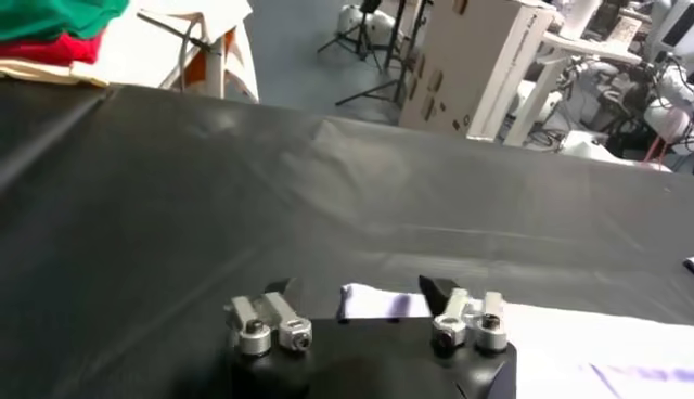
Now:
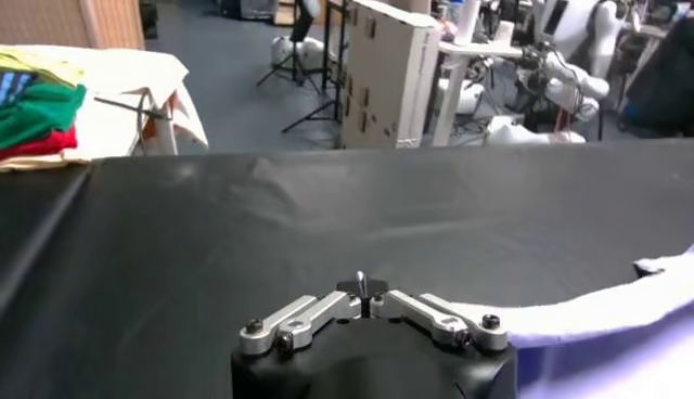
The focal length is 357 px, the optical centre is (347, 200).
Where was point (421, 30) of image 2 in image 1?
[528, 10]
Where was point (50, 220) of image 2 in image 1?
[25, 152]
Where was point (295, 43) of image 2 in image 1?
[365, 14]
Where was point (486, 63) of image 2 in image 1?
[578, 68]
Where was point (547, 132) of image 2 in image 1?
[633, 159]
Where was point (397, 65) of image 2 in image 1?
[487, 49]
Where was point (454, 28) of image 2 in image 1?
[561, 19]
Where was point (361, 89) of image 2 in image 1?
[434, 71]
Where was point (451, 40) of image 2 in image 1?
[556, 31]
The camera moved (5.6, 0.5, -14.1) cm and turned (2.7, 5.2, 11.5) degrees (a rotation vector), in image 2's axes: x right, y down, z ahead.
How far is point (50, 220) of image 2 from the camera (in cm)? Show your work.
Same point in image 1: (25, 152)
Lens distortion: small
Corrected for the turn = (25, 152) rotated by (-2.7, -5.2, -11.5) degrees = (-40, 240)
Shift in x = -40 - 50 = -90 px
Pixels from centre = -40 - 347 = -387 px
Depth = (focal length × move right - pixels from centre × move ahead) / shift = (357 × 5.6 - (-387) × (-14.1)) / (-90) = (1999.2 - 5456.7) / (-90) = -3457.5 / (-90) = 38.4 cm
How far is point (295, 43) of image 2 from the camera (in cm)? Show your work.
Same point in image 1: (365, 14)
Lens distortion: small
Corrected for the turn = (365, 14) rotated by (-2.7, -5.2, -11.5) degrees = (298, 37)
Shift in y = 37 - 43 = -6 px, too small to triangulate
Depth ≈ 333.5 cm
